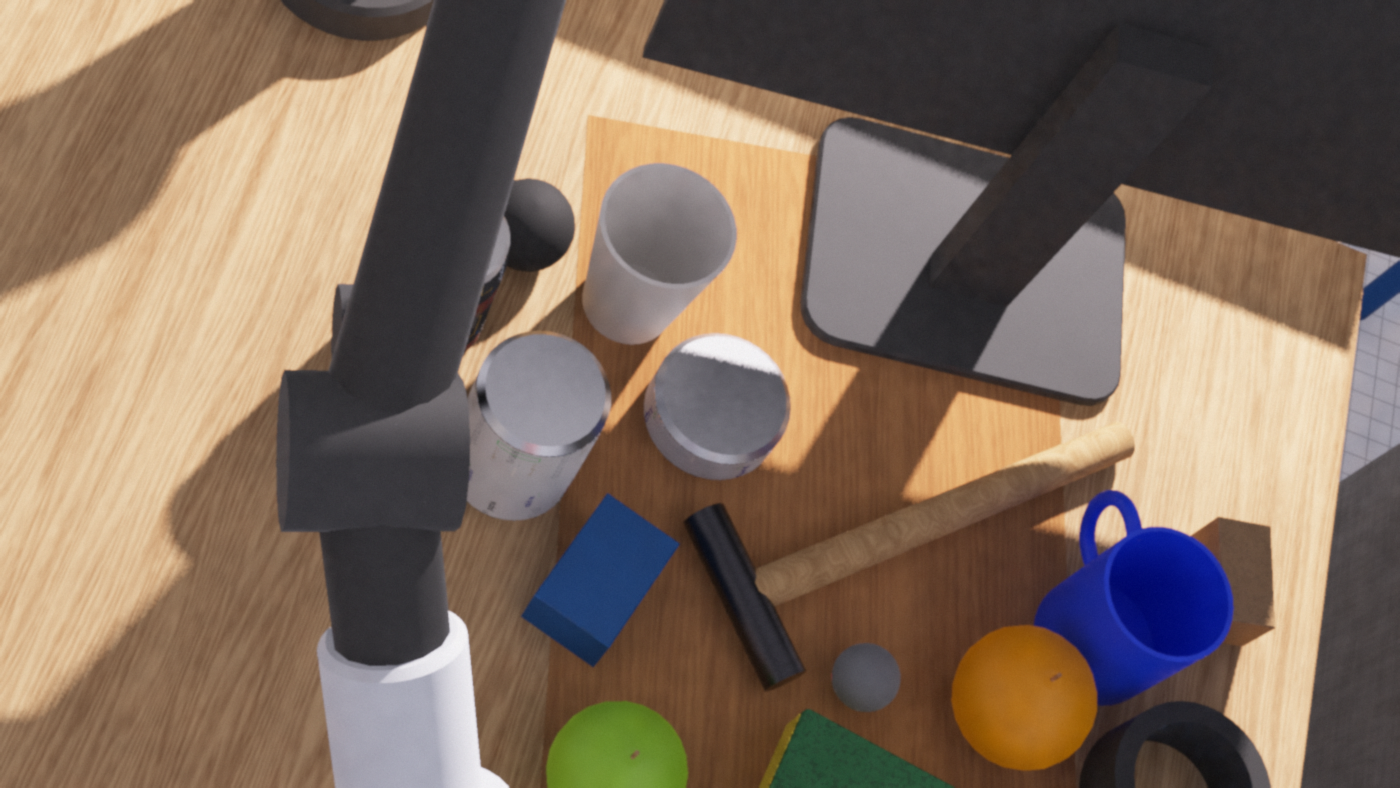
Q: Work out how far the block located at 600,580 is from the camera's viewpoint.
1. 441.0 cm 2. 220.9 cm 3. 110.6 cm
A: 3
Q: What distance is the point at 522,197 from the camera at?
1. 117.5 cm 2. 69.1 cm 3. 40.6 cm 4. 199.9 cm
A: 1
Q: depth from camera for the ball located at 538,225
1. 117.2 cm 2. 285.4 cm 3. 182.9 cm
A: 1
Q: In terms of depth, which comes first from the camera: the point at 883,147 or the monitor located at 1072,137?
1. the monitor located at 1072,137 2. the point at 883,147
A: 1
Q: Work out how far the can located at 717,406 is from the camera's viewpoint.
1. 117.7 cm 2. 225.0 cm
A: 1
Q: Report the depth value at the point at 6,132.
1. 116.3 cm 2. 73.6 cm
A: 1
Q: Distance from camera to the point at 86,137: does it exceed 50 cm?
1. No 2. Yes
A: 2
